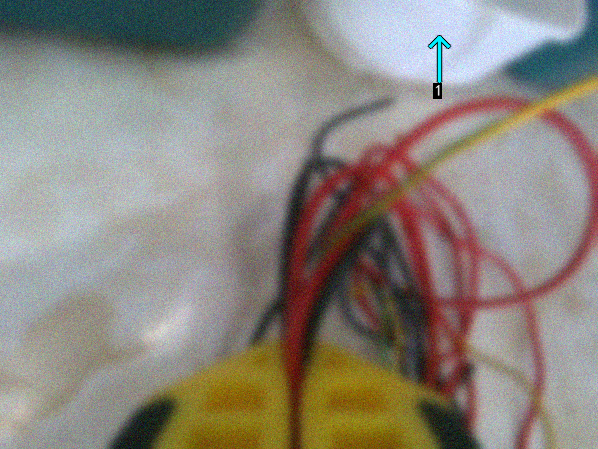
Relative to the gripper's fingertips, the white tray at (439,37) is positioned 6 cm right, 8 cm up and 11 cm forward.
